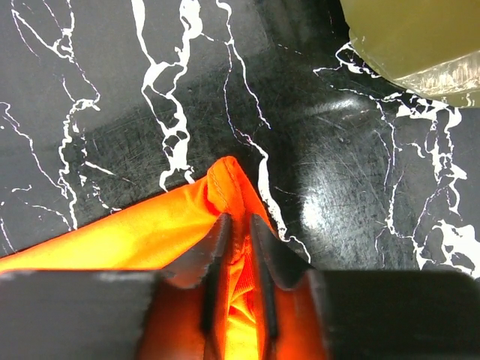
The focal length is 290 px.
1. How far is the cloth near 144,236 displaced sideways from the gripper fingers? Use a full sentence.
The sideways correction needed to align the end effector with the cloth near 144,236 is 5.4 centimetres left.
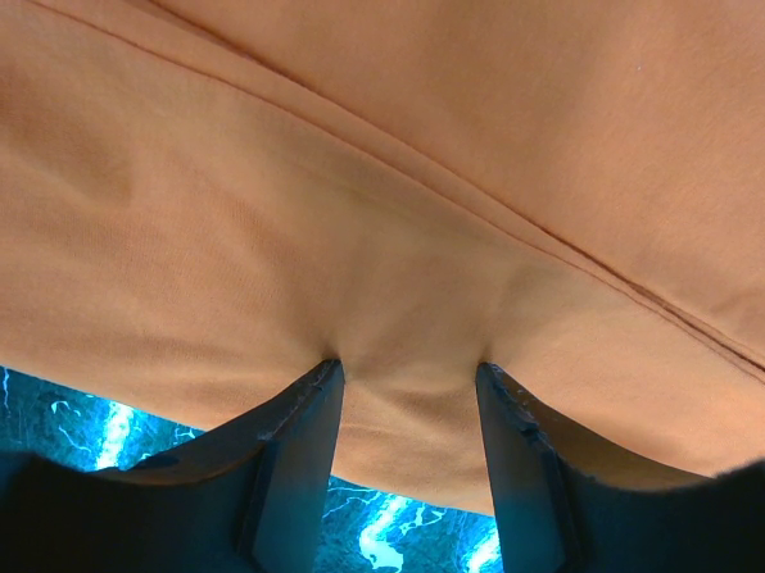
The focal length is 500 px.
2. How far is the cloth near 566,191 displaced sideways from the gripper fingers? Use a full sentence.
The sideways correction needed to align the end effector with the cloth near 566,191 is 4.1 centimetres right.
